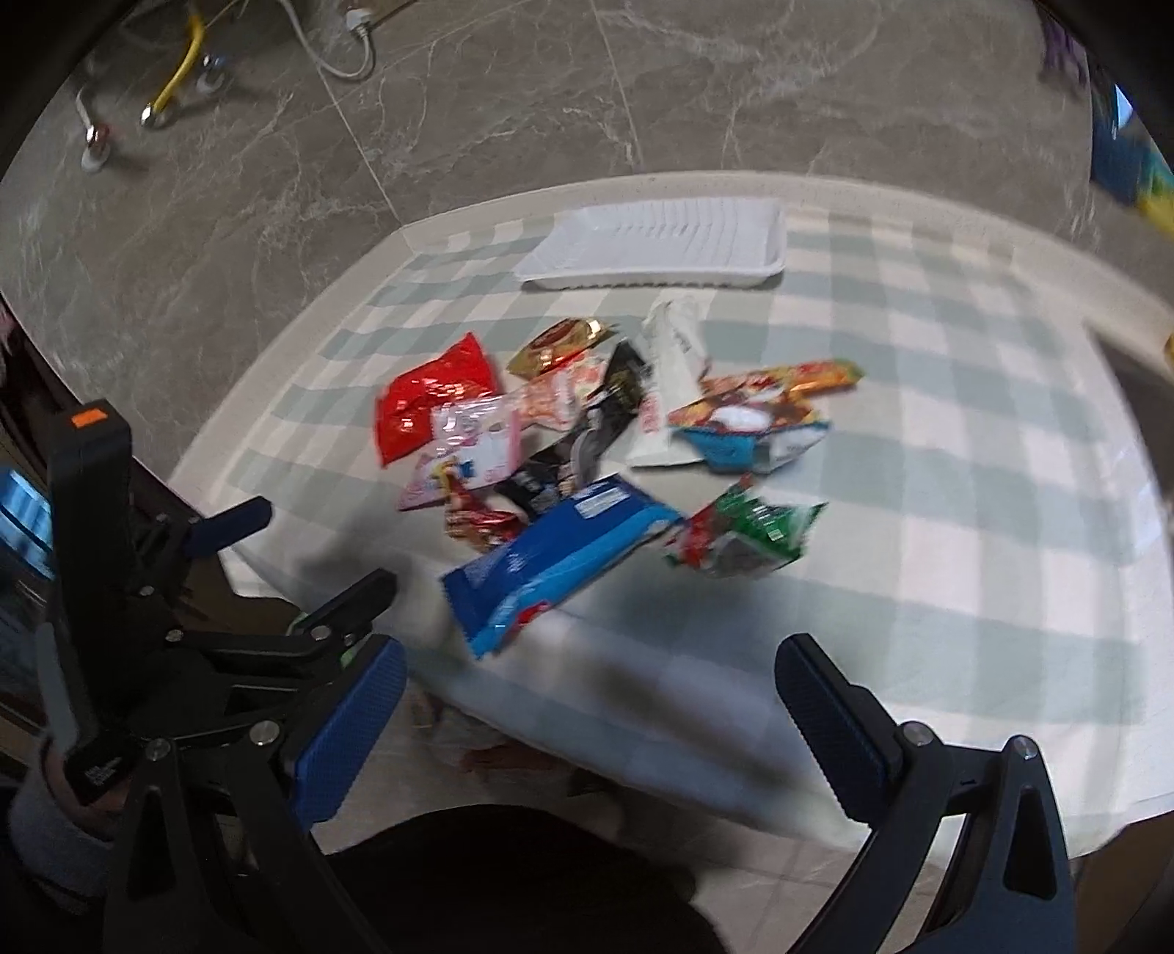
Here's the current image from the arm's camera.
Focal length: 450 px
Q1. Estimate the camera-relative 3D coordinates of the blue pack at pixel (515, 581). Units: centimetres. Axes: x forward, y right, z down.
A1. (21.3, -3.6, 3.7)

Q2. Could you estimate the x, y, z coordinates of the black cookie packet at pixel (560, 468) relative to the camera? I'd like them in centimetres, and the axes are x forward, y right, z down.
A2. (24.6, -1.6, -2.1)

